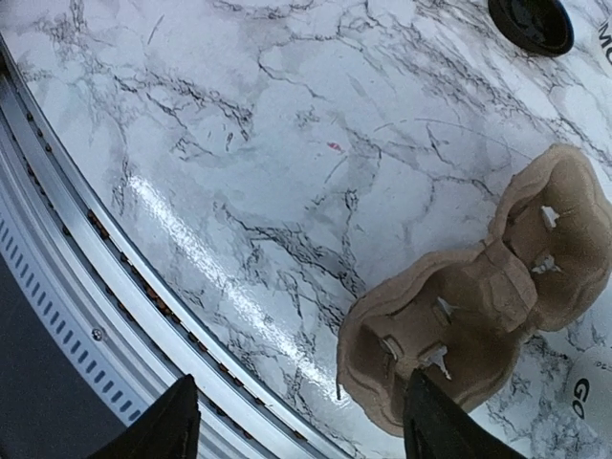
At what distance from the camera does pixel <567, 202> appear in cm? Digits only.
17.5

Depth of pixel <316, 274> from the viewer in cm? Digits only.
20.8

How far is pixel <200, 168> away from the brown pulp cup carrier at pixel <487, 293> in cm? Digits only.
19.4

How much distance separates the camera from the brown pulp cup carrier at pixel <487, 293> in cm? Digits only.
16.1

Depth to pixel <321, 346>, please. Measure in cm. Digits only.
20.8

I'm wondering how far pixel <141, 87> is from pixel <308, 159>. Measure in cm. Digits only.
14.1

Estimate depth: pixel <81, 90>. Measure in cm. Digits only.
22.1

